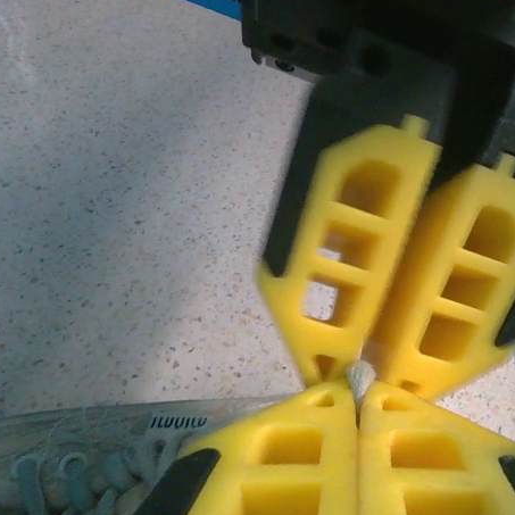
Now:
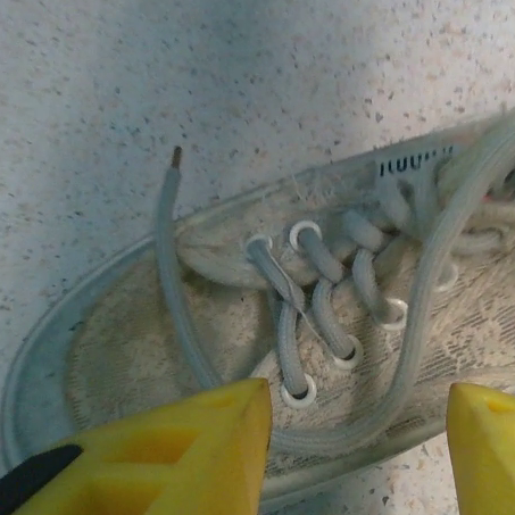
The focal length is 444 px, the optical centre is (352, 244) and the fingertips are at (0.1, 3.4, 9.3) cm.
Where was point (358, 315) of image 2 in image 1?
out of view
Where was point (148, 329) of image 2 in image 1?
out of view
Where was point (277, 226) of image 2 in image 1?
[52, 451]
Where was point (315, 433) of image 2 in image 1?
out of view
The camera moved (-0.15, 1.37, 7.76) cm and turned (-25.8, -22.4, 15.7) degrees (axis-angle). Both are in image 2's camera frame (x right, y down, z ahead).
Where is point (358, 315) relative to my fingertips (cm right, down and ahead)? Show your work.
Match in image 1: out of view, so can't triangulate
Depth ≈ 11.4 cm
Right of the camera = (x − centre x) × depth / focal length = (358 − 352) × 11.4 / 444 = 0.2 cm
Down from the camera = (y − centre y) × depth / focal length = (315 − 244) × 11.4 / 444 = 1.8 cm
Offset = (right, down, depth) − fingertips = (0.2, 1.8, 11.4) − (0.1, 3.4, 9.3) = (0.1, -1.6, 2.1) cm
Would the fingertips close on that exact spot? no
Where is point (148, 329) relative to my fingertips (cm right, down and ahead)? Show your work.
Match in image 1: out of view, so can't triangulate
Depth ≈ 12.5 cm
Right of the camera = (x − centre x) × depth / focal length = (148 − 352) × 12.5 / 444 = -5.7 cm
Down from the camera = (y − centre y) × depth / focal length = (329 − 244) × 12.5 / 444 = 2.4 cm
Offset = (right, down, depth) − fingertips = (-5.7, 2.4, 12.5) − (0.1, 3.4, 9.3) = (-5.8, -1.0, 3.2) cm
Would the fingertips close on that exact spot? no
